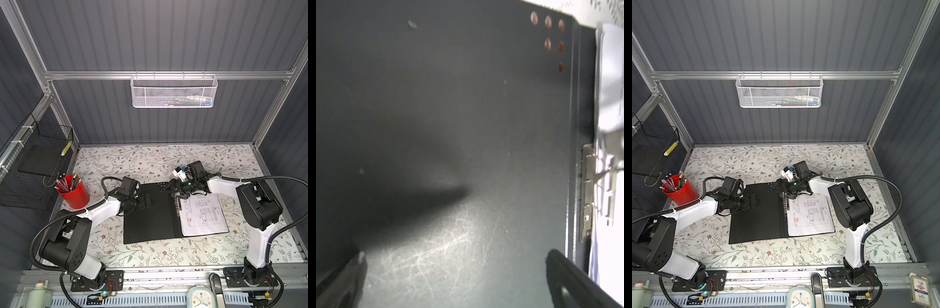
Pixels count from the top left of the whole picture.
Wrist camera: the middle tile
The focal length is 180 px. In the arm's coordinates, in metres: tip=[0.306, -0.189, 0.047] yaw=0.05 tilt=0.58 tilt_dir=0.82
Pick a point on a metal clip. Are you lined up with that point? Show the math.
Metal clip: pixel (588, 190)
Spot straight below the gripper: (435, 236)
Gap right in the image ≈ 0.163 m
Gap up in the image ≈ 0.011 m
Image right, in the arm's axes = (cos(yaw), sin(yaw)) = (cos(0.05), sin(0.05)) = (0.999, 0.050)
Image up, in the arm's axes = (-sin(yaw), cos(yaw)) = (-0.050, 0.999)
Move = gap right * image right + gap up * image up = 0.163 * (0.999, 0.050) + 0.011 * (-0.050, 0.999) = (0.162, 0.019) m
Goal = tip + move = (0.306, -0.189) + (0.162, 0.019) = (0.468, -0.170) m
Distance to move = sqrt(0.162^2 + 0.019^2) = 0.163 m
Lined up (within 0.02 m)? 0.163 >= 0.02, so no
